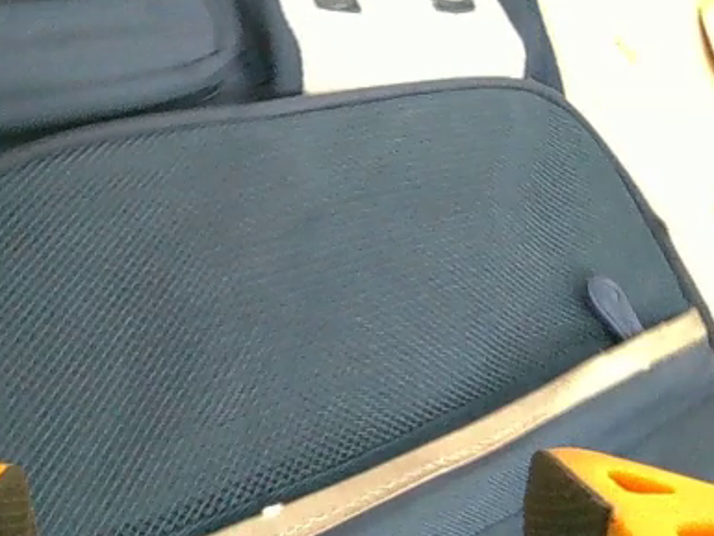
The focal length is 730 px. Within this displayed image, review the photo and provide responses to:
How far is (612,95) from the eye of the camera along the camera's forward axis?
0.499 meters

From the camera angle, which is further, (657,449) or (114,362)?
(657,449)

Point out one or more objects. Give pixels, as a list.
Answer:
- mesh pocket (273, 284)

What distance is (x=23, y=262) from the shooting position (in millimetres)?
154

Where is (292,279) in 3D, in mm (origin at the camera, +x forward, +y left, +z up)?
(192, 17, -3)

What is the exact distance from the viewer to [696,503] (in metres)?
0.080

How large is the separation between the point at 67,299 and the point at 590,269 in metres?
0.177

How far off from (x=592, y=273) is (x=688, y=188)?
31.9 centimetres

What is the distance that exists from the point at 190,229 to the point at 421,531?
3.68 inches

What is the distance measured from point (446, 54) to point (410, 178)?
6.4 centimetres

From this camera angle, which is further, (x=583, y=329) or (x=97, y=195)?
(x=583, y=329)

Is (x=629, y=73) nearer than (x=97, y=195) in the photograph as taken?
No

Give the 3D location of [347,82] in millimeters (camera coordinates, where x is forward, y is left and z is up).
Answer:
(230, 3, 59)

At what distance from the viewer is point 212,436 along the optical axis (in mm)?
167

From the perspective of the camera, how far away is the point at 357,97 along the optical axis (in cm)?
22.0

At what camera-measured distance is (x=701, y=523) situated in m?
0.076

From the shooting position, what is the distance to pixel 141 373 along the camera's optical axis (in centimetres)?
16.3

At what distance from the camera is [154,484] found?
156 millimetres
